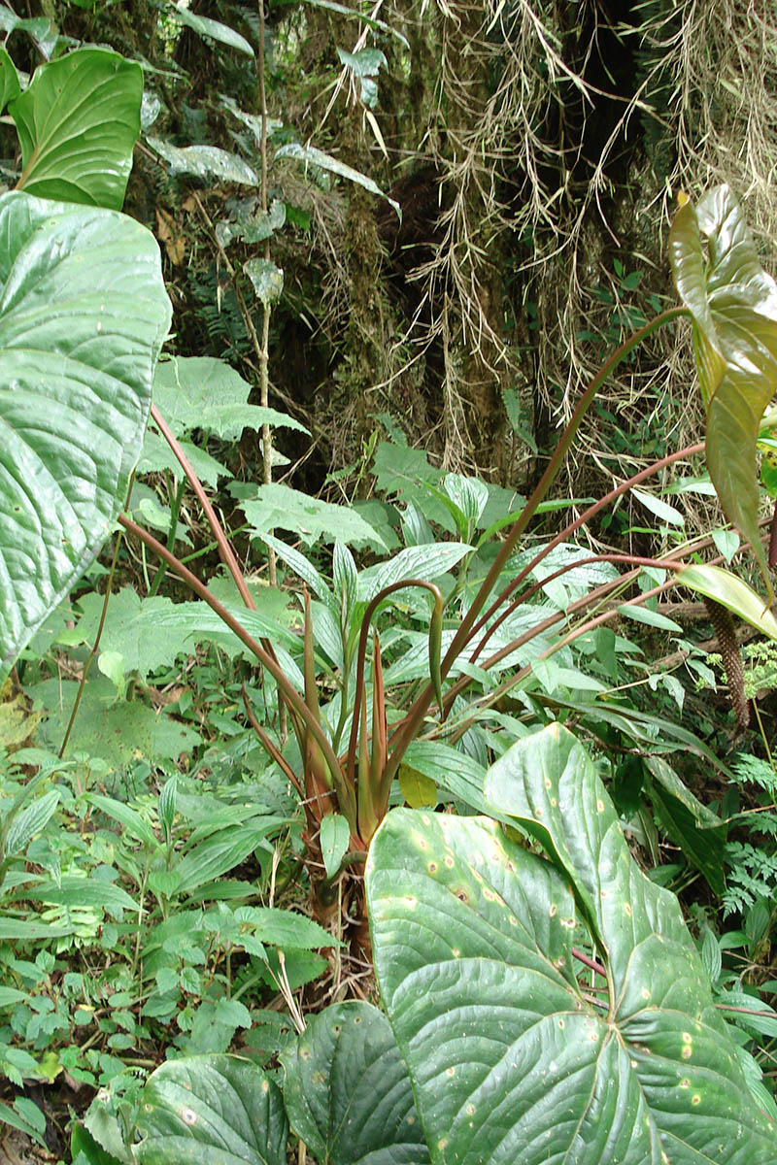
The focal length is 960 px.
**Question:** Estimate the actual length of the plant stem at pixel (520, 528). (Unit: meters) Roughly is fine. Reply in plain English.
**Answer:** I'd guess 0.7 m.

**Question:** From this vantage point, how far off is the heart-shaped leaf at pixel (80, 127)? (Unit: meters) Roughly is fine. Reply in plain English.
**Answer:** 1.3 m.

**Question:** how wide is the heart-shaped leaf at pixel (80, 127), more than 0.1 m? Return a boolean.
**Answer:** True

